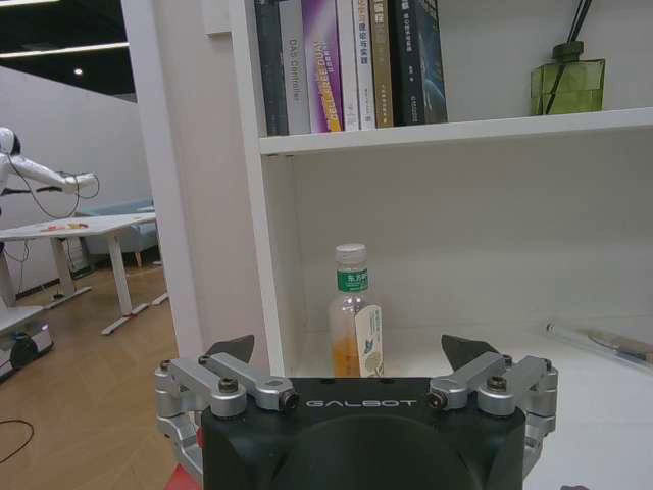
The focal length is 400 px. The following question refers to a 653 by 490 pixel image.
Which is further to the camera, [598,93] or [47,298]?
[47,298]

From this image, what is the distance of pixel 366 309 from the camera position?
1.692 ft

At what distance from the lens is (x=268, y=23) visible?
1.603ft

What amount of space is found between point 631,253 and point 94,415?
214.5cm

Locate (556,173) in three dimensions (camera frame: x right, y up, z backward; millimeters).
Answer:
(385, 132, -673)

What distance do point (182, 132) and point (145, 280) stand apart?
385.8 centimetres

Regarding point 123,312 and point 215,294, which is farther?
point 123,312

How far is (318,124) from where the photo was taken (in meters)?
0.52

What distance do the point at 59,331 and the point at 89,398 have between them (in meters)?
1.21

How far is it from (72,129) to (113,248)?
6.944 feet

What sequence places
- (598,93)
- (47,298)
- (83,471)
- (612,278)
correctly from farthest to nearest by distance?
(47,298) → (83,471) → (612,278) → (598,93)

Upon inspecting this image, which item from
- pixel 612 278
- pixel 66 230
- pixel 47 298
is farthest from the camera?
pixel 47 298

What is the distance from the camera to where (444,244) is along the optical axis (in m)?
0.71

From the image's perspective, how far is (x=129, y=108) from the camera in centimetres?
510.6

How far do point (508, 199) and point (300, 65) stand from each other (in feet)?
1.36

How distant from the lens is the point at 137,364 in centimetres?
234.0

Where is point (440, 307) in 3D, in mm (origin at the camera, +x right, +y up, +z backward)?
(206, -104, -739)

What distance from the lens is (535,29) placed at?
627 mm

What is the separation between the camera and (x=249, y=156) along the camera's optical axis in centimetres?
46.4

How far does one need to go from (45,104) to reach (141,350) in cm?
298.6

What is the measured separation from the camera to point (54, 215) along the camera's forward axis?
3814 millimetres

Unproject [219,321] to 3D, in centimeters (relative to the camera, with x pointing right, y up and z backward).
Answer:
(-21.1, -13.6, -78.2)

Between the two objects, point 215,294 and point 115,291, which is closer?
point 215,294
